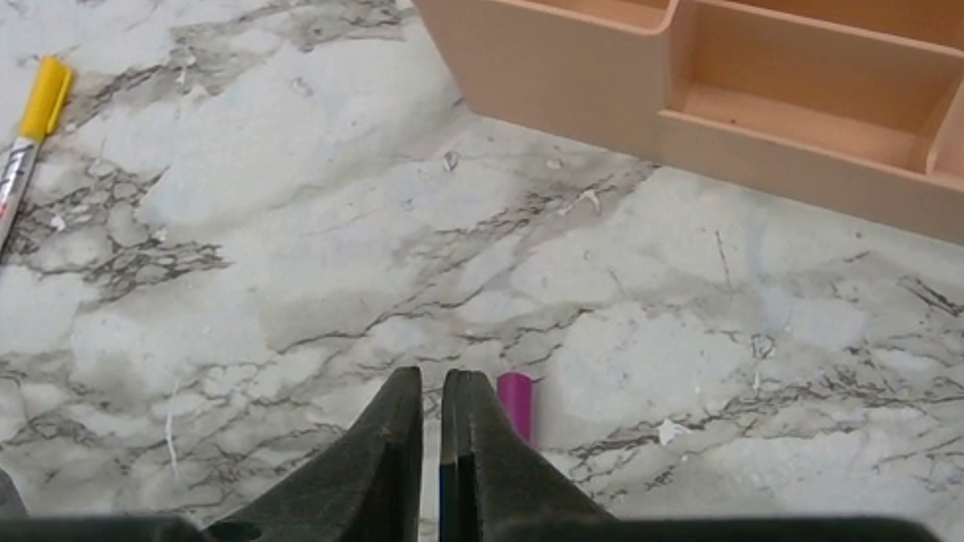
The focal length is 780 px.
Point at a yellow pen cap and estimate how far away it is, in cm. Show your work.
Position in the image: (54, 79)
Opposite edges: (32, 139), (60, 61)
Span in pixels = sqrt((60 - 32)^2 + (139 - 61)^2) = 83 px
Real span ≈ 3.9 cm
Distance = focal length * real span / span in pixels = 780 * 3.9 / 83 = 36.7 cm
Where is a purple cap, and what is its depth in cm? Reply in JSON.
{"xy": [513, 385], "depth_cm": 27.1}
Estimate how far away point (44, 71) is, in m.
0.360
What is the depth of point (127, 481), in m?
0.310
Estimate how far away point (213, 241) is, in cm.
32.8
